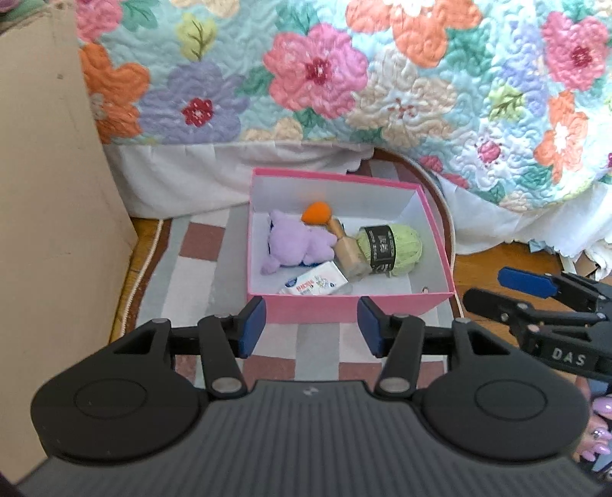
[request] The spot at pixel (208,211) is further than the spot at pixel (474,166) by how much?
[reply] Around 7.5 centimeters deeper.
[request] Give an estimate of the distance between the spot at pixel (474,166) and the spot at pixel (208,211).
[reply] Close to 45.0 centimeters.
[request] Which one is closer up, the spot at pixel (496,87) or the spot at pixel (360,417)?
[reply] The spot at pixel (360,417) is in front.
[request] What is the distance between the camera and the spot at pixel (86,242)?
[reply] 25.8 centimeters.
